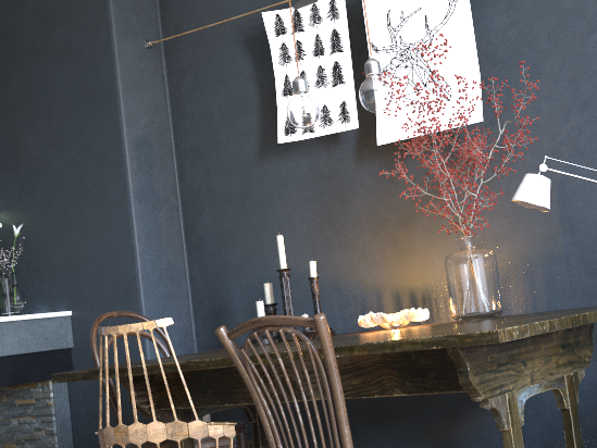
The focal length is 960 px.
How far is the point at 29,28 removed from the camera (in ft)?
15.5

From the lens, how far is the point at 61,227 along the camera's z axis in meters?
4.59

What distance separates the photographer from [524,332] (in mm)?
2248

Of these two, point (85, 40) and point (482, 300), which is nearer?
point (482, 300)

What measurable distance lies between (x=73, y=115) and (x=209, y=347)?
4.12 ft

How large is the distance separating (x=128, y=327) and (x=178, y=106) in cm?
203

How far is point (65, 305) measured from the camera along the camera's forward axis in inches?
180

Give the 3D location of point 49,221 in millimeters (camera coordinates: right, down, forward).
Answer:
(-1191, -13, 4643)

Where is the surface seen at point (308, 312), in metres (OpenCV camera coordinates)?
(0.04, 0.37, 4.06)

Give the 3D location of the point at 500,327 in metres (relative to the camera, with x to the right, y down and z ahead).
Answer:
(0.47, 0.24, 2.24)

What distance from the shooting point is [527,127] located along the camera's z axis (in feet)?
11.3

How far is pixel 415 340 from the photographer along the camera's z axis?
2.28 m

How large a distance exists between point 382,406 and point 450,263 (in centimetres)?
83

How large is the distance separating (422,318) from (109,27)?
2030mm

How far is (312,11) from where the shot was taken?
155 inches

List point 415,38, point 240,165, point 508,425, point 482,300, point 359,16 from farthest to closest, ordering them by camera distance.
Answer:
point 240,165 > point 359,16 > point 415,38 > point 482,300 > point 508,425

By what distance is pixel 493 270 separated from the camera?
10.7ft

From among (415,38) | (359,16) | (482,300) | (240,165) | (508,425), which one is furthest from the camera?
(240,165)

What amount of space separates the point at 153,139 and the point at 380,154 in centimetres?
117

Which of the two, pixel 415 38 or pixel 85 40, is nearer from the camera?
pixel 415 38

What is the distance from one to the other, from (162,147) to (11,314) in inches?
41.3

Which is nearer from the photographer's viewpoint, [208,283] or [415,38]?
[415,38]

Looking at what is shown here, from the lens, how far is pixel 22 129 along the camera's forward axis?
4773 millimetres
